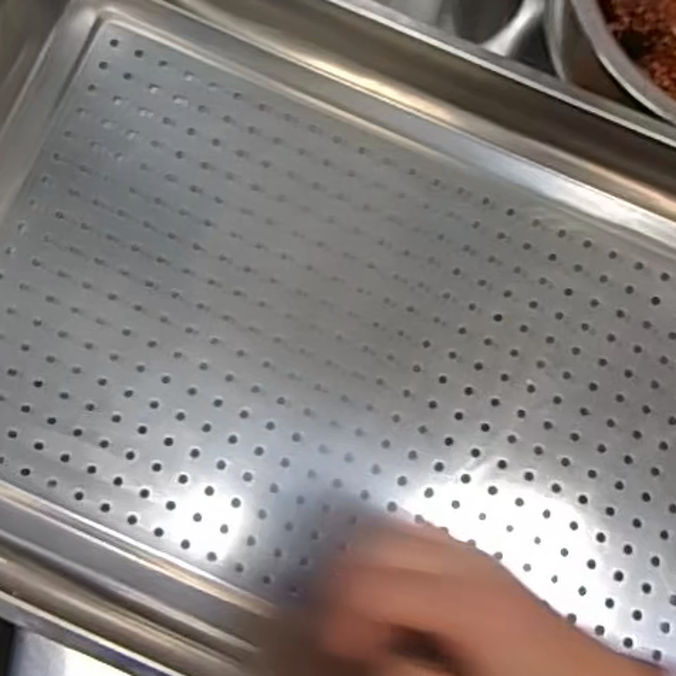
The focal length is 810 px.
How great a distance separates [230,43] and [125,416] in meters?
0.24

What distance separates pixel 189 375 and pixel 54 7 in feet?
0.80

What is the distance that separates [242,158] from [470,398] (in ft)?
0.67

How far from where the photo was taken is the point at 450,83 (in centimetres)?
51.3

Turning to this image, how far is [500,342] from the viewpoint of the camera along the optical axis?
1.645ft

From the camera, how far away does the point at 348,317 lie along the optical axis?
49.8cm

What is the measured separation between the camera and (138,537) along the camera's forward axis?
0.47 meters

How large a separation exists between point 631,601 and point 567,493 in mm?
70

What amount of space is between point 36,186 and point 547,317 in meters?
0.32

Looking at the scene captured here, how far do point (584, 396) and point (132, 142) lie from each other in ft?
1.05

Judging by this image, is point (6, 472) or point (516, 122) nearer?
point (6, 472)

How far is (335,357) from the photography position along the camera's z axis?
49.4 cm

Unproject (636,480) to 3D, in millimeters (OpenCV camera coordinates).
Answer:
(177, 85, 498)

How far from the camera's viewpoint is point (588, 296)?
1.674 ft

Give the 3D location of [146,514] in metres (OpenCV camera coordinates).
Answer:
(-0.113, 0.103, 0.468)

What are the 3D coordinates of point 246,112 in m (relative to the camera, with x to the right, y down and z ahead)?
(-0.059, -0.142, 0.510)

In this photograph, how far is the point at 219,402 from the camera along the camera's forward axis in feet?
1.59

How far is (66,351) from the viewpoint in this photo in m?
0.48

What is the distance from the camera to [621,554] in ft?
1.60
